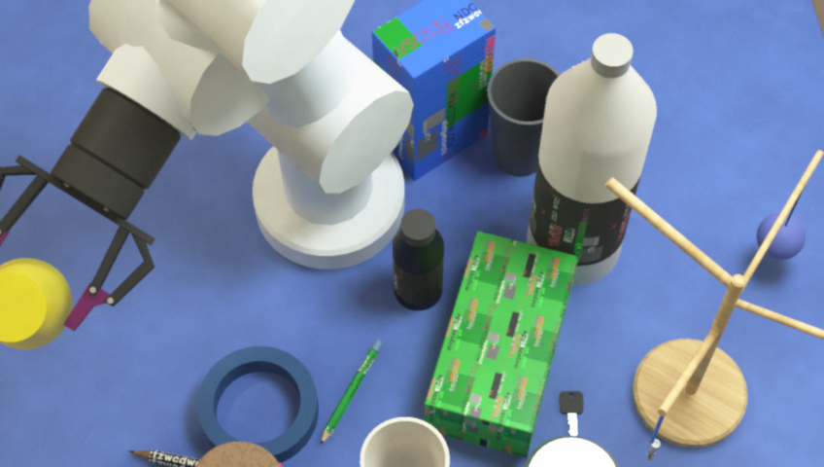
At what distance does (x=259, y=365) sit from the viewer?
1.29 m

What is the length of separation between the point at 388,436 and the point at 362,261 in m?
0.21

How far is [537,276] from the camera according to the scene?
127.7 cm

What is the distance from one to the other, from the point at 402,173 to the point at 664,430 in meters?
0.35

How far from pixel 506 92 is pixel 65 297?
0.47 m

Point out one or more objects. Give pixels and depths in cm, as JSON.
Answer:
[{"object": "cup", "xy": [523, 103], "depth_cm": 137.9}]

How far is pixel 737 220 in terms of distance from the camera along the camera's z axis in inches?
54.11

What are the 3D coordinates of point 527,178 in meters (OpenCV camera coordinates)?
(0.111, -0.053, 1.397)

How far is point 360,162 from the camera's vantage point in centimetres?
122.4

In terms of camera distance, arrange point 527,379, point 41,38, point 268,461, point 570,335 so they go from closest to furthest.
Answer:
point 268,461, point 527,379, point 570,335, point 41,38

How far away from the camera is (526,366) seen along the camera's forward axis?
1237 millimetres

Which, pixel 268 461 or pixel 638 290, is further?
pixel 638 290

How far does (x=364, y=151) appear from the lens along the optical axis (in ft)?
3.98

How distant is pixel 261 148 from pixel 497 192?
0.23 meters

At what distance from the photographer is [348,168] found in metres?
1.21

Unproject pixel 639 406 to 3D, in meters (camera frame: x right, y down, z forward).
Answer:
(0.199, 0.151, 1.273)

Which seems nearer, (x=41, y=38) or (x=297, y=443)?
(x=297, y=443)

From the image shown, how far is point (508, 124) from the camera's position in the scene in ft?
4.28
